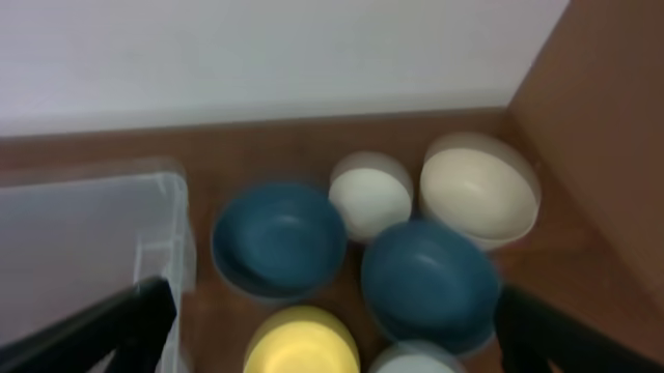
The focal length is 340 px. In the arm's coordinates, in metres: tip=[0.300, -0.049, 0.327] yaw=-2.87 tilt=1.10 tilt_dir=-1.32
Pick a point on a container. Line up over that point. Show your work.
Container: at (95, 233)
Going straight down, the gripper lands: below the picture
Error right in the picture ≈ -0.286 m
Error up in the picture ≈ 0.181 m
Picture right, in the arm's axes = (cos(yaw), sin(yaw)) = (cos(-2.87), sin(-2.87)) = (-0.963, -0.268)
Picture up, in the arm's axes = (-sin(yaw), cos(yaw)) = (0.268, -0.963)
Move = error right × picture right + error up × picture up = -0.286 × (-0.963, -0.268) + 0.181 × (0.268, -0.963) = (0.324, -0.098) m
New position = tip + move = (0.300, -0.049) + (0.324, -0.098) = (0.624, -0.147) m
Length of the move = √(0.324² + (-0.098)²) = 0.338 m
Lined up before moving (within 0.02 m)? 0.338 ≥ 0.02, so no
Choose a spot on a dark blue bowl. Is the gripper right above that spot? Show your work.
Dark blue bowl: at (430, 276)
Going straight down, the gripper lands: below the picture
Error right in the picture ≈ 0.149 m
Error up in the picture ≈ 0.155 m
Picture right, in the arm's axes = (cos(yaw), sin(yaw)) = (cos(-2.87), sin(-2.87)) = (-0.963, -0.268)
Picture up, in the arm's axes = (-sin(yaw), cos(yaw)) = (0.268, -0.963)
Move = error right × picture right + error up × picture up = 0.149 × (-0.963, -0.268) + 0.155 × (0.268, -0.963) = (-0.102, -0.189) m
New position = tip + move = (0.300, -0.049) + (-0.102, -0.189) = (0.198, -0.238) m
Length of the move = √((-0.102)² + (-0.189)²) = 0.215 m
Lined up (within 0.02 m)? 0.215 ≥ 0.02, so no
